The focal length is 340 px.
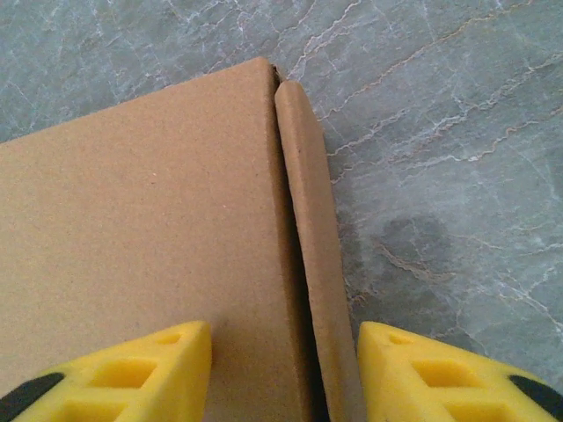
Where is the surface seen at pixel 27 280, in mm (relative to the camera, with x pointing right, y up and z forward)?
(-89, -25, 118)

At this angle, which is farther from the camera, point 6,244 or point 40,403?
point 6,244

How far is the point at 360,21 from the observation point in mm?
148

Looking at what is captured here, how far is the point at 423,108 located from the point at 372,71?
0.088 feet

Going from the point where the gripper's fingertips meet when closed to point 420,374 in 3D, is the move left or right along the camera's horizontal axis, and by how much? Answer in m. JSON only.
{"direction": "right", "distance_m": 0.028}

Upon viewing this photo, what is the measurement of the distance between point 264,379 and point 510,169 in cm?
11.1

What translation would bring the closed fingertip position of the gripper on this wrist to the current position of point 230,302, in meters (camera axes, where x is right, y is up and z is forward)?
(-0.015, 0.009, 0.001)

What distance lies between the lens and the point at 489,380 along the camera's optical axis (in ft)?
0.205

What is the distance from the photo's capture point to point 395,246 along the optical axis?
134 mm

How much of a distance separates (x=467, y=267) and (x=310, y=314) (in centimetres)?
6.6

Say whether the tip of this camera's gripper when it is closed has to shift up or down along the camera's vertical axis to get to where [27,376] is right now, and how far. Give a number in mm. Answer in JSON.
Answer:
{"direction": "down", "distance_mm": 21}

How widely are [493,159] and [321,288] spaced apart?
0.085m

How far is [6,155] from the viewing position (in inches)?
5.00

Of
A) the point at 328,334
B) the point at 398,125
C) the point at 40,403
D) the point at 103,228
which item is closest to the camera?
the point at 40,403

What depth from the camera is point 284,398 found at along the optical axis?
0.290 ft

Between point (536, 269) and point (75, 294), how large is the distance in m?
0.156

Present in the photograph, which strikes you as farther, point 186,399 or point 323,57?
point 323,57

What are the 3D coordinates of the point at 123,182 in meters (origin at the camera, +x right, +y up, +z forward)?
(-0.052, 0.008, 0.109)

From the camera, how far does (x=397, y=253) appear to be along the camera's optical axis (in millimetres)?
133

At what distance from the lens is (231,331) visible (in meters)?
0.094

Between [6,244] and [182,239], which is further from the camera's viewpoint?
[6,244]

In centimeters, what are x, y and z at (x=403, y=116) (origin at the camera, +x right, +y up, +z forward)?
(4.8, 3.7, 13.8)

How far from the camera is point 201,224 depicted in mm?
100

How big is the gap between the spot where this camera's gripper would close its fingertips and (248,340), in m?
0.010

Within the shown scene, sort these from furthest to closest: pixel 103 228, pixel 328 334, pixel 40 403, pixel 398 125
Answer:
pixel 398 125 > pixel 103 228 > pixel 328 334 > pixel 40 403

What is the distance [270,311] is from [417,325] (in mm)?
67

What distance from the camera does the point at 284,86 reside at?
9.8 centimetres
